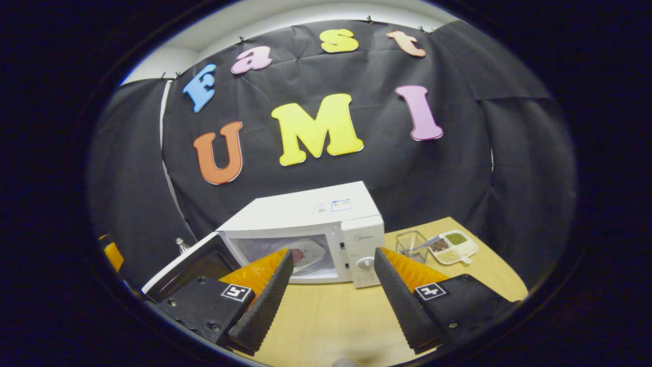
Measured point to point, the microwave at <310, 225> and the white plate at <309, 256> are 8.8 inches apart.
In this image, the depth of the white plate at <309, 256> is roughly 18.4 inches.
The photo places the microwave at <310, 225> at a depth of 12.7 inches.
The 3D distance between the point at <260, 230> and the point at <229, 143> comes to 19.4 inches.
